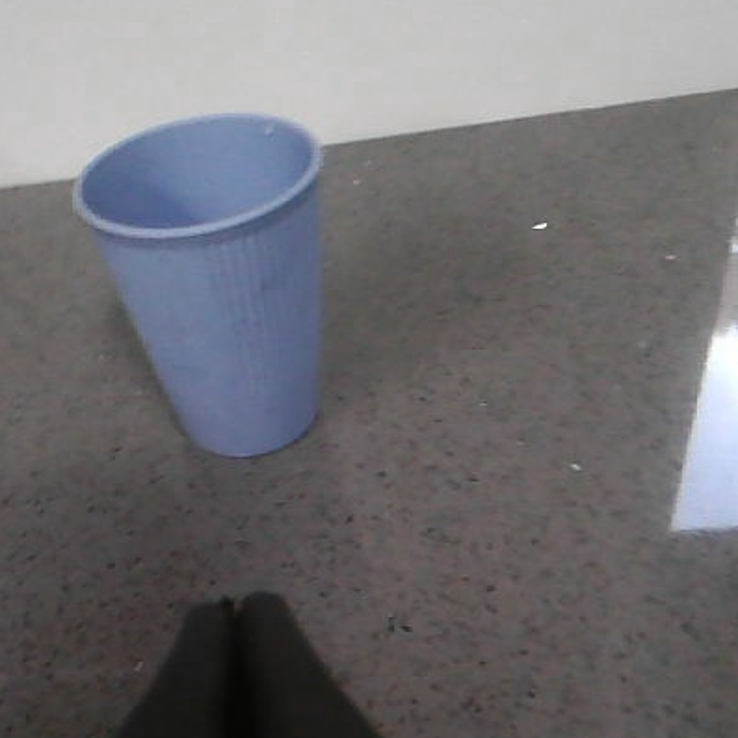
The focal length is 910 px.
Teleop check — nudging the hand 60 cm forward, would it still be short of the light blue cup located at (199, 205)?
No.
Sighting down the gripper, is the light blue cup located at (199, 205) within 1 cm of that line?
No.
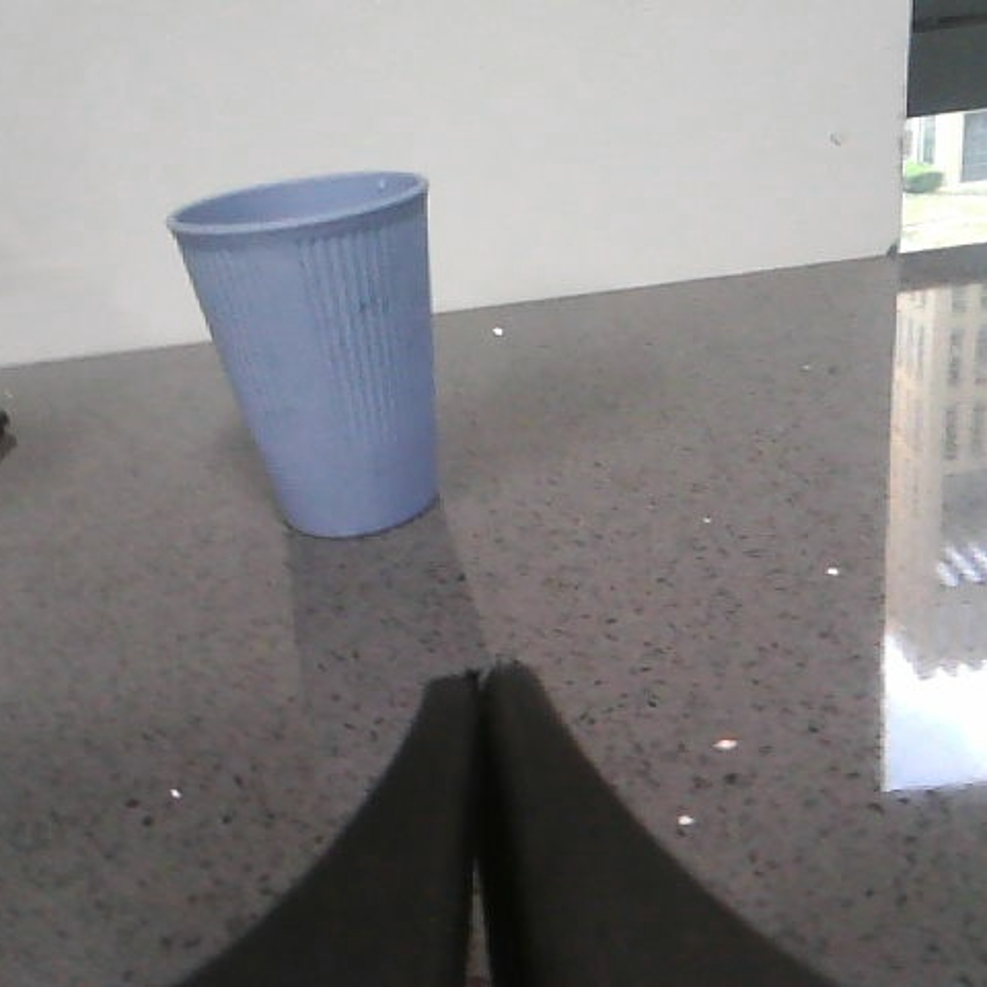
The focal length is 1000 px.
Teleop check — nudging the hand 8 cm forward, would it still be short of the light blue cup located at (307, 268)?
Yes.
